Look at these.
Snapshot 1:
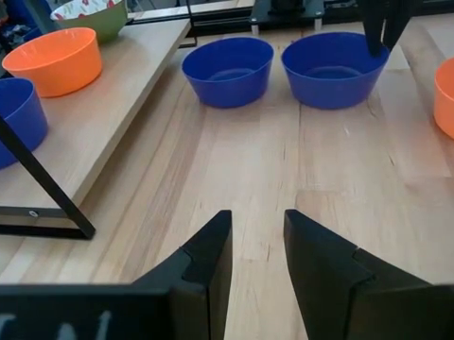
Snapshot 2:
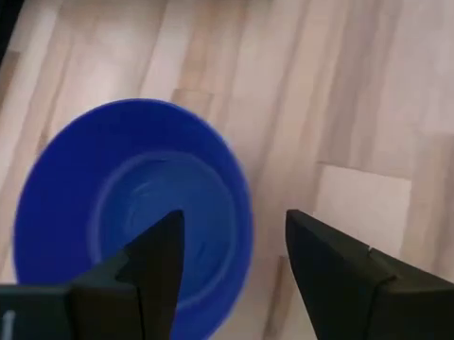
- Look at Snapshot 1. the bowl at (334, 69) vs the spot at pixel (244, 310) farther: The bowl at (334, 69).
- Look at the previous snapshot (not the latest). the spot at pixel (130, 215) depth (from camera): 30 centimetres.
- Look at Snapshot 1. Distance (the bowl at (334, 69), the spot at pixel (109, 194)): 33 centimetres.
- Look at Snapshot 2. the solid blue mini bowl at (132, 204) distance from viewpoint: 18 centimetres.
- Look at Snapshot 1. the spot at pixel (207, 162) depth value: 33 centimetres.
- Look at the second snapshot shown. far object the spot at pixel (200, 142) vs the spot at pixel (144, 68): The spot at pixel (144, 68).
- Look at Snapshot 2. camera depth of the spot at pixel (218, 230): 17 centimetres.
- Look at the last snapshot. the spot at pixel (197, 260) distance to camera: 17 centimetres.
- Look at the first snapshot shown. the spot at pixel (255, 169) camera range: 31 centimetres.
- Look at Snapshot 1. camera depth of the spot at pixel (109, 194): 32 centimetres.
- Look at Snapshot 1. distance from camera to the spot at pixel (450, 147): 29 centimetres.
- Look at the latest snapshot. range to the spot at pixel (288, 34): 18 centimetres.
